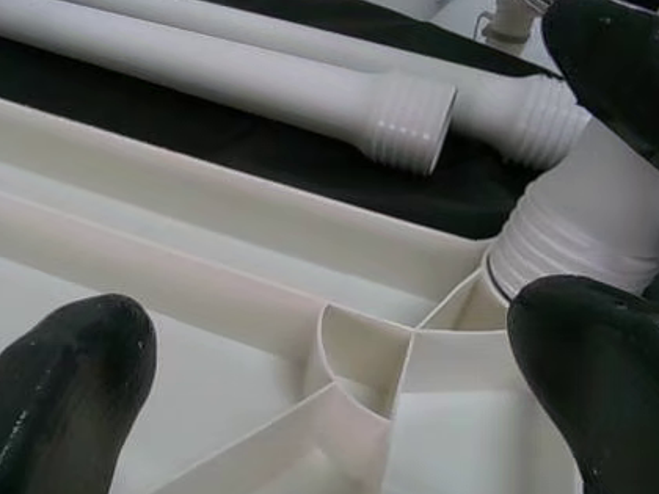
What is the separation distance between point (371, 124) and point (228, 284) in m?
0.132

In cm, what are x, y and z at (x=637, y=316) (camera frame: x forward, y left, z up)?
(8.0, -3.7, -0.8)

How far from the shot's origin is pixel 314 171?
322 millimetres

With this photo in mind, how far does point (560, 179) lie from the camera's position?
230 mm

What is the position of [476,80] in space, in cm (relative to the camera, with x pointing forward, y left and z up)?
(35.5, -8.1, 9.2)

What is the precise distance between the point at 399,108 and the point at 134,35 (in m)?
0.156

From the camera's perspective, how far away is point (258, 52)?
34.4 cm

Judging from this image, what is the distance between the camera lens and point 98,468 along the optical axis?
79mm

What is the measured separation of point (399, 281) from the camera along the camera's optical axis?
0.269 metres

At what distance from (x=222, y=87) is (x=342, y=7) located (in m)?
0.212

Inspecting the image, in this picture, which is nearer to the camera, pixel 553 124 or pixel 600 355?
pixel 600 355

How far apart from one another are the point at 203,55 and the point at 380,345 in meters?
0.202

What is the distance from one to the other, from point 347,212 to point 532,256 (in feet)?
0.246

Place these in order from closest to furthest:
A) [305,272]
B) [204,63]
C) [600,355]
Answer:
[600,355]
[305,272]
[204,63]

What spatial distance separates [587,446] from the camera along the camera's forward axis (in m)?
0.087

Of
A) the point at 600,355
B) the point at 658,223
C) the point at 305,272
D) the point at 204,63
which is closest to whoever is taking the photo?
the point at 600,355

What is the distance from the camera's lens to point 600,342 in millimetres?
83

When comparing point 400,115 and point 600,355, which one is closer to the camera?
point 600,355

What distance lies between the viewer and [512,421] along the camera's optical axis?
22.3 centimetres

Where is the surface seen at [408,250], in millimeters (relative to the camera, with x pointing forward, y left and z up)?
(267, -32, -2)

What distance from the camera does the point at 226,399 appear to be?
0.211 meters

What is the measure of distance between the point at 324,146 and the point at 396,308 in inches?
4.55
